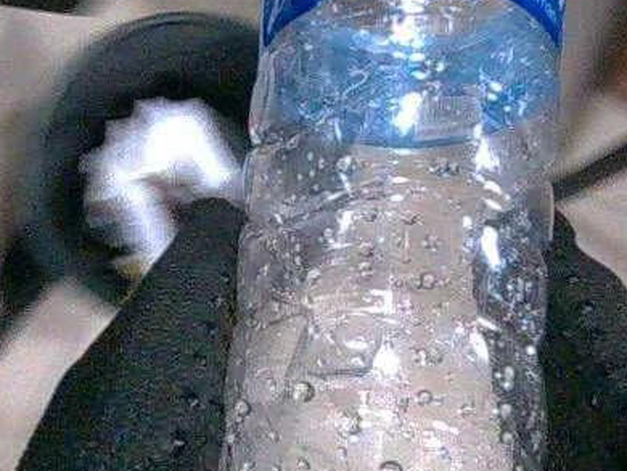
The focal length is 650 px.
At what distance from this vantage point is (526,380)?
6.9cm

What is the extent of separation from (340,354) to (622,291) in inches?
1.28

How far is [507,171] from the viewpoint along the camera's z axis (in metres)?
0.077

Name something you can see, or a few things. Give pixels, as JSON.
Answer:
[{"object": "clear plastic water bottle", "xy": [402, 203]}]

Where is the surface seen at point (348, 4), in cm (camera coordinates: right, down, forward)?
(0.4, -3.0, 8.2)

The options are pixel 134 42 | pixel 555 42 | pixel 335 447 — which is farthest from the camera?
pixel 134 42

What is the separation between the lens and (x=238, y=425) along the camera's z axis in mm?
70

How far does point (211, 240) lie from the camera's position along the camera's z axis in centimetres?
8.2

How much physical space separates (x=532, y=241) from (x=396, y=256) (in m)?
0.017

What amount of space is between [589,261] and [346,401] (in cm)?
3.6

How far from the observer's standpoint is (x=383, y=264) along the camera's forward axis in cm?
7.1

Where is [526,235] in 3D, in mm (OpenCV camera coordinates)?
(25, 0, 76)

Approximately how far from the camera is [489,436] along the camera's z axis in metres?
0.065

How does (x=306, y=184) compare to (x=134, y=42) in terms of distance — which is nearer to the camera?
(x=306, y=184)

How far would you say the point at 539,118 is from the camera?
8.2cm

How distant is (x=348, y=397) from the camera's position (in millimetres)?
66

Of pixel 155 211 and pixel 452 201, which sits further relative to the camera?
pixel 155 211
